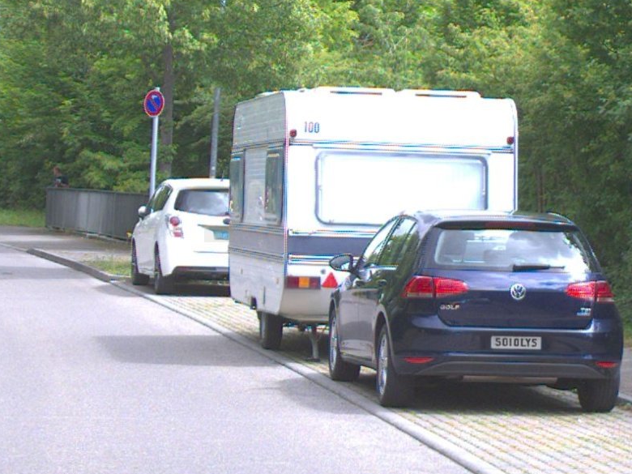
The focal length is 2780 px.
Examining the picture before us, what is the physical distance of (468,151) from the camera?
2514 cm

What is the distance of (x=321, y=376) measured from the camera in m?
24.1

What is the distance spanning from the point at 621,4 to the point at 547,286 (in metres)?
12.3

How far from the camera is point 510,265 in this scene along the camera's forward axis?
19785 mm

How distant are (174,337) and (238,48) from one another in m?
15.9

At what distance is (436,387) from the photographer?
65.8 feet

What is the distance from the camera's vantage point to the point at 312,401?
840 inches

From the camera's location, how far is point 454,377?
1985cm

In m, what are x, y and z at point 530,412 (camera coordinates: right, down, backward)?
(1.58, 1.29, -20.41)

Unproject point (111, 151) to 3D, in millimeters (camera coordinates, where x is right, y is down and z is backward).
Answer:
(-5128, -2133, -69643)

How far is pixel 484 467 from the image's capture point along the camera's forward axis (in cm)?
1619

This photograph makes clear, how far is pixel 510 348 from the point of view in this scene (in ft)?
64.9

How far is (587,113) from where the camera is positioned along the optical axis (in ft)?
111

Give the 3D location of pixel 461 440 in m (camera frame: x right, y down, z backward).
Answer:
(0.93, 1.29, -17.70)

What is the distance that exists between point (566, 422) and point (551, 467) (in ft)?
10.5
